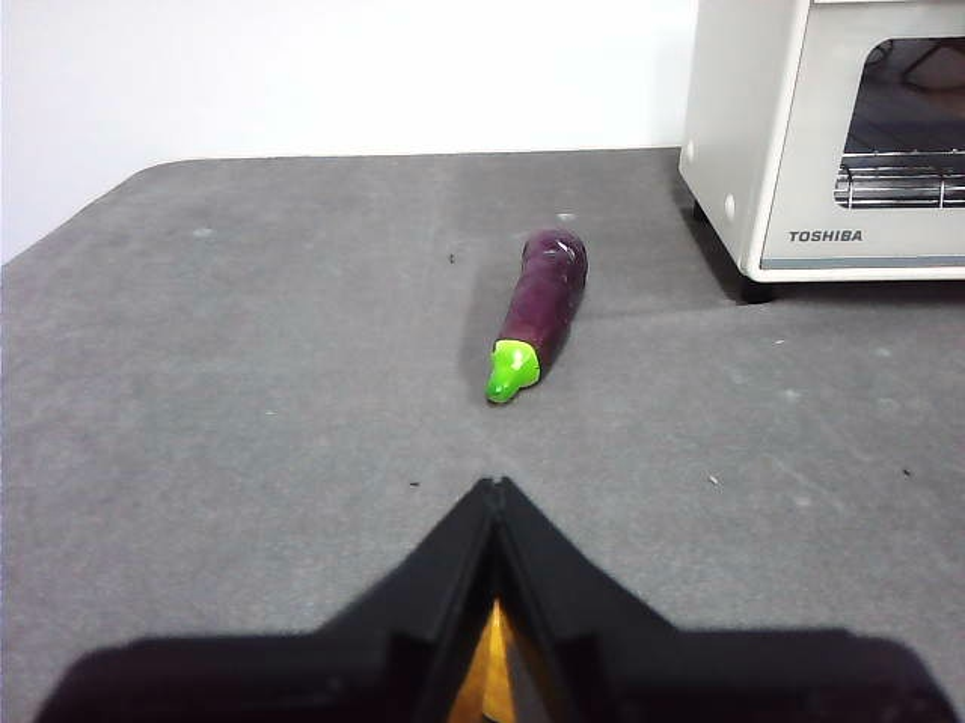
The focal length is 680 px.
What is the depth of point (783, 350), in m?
0.392
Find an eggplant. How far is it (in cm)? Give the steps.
Pixel: (542, 306)
Opposite edges: (508, 310), (569, 329)
Apparent size = sqrt((569 - 508)^2 + (329 - 310)^2) = 64 px
Physical size ≈ 3.9 cm
Distance = focal length * physical size / apparent size = 680 * 3.9 / 64 = 41.4 cm
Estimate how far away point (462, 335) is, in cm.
42.3
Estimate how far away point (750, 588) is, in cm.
25.6
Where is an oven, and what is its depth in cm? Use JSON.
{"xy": [845, 136], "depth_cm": 36.5}
